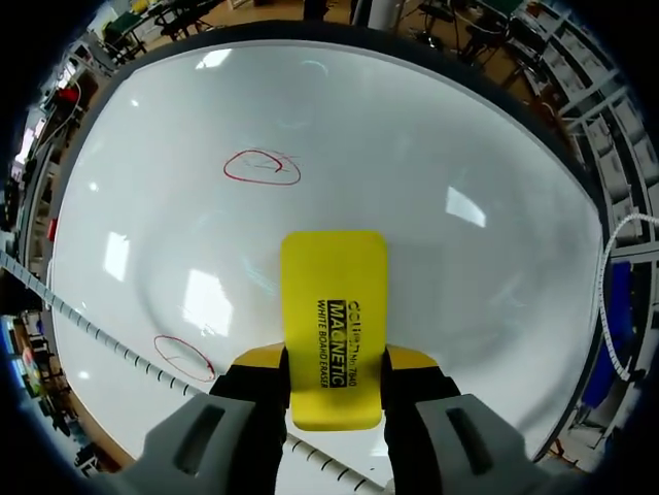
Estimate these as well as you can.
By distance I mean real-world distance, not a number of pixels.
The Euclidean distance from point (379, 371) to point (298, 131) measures 15.0 cm.
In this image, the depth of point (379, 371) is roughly 8.5 cm.
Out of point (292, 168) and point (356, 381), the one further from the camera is point (292, 168).
